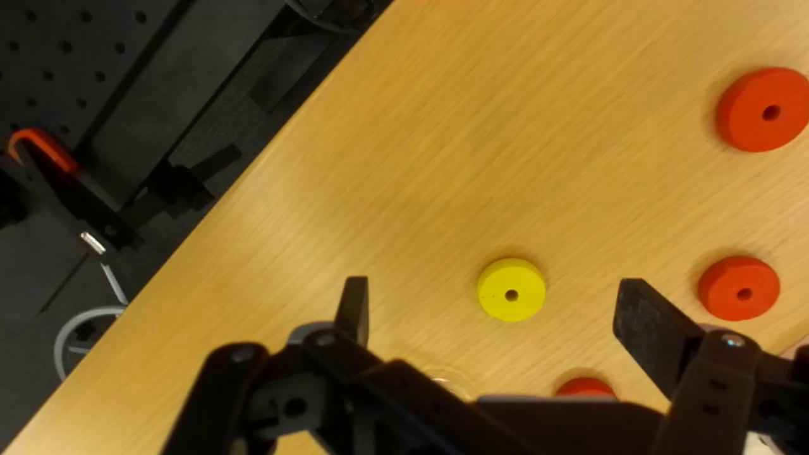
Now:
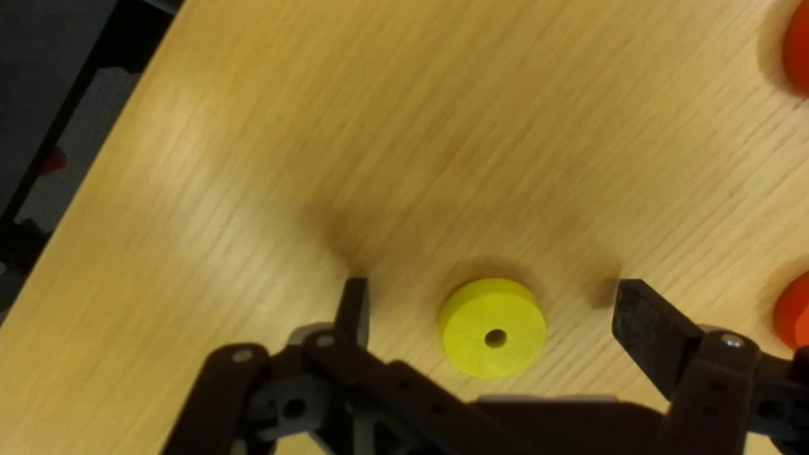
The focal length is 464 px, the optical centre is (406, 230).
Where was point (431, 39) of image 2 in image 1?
[497, 81]
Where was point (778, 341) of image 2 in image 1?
[701, 306]
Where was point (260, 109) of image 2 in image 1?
[387, 109]
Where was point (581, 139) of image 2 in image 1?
[582, 152]
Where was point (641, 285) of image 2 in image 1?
on the gripper
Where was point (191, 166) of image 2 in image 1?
[338, 138]
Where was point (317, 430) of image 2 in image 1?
on the gripper
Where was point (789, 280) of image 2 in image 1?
[711, 263]
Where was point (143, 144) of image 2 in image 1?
[313, 121]
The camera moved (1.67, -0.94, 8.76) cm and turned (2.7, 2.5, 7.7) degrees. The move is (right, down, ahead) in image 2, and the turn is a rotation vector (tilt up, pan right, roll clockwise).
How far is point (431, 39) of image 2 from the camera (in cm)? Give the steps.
Match in image 1: (497, 81)
Lens distortion: small
With the camera's turn undone = (497, 81) rotated by (-2.7, -2.5, -7.7) degrees = (456, 96)
Shift in y = 96 − 39 = 57 px
Pixels from centre = 96 − 230 = -134 px
Depth = (focal length × move down − pixels from centre × move ahead) / shift = (464 × (-0.94) − (-134) × 8.76) / 57 = (-436.16 − (-1173.84)) / 57 = 737.68 / 57 = 12.9 cm
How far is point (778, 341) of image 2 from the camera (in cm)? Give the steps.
Match in image 1: (701, 306)
Lens distortion: small
With the camera's turn undone = (701, 306) rotated by (-2.7, -2.5, -7.7) degrees = (684, 288)
Shift in x = 684 − 778 = -94 px
Pixels from centre = 684 − 406 = 278 px
Depth = (focal length × move right − pixels from centre × move ahead) / shift = (464 × 1.67 − 278 × 8.76) / (-94) = (774.88 − 2435.28) / (-94) = -1660.4 / (-94) = 17.7 cm
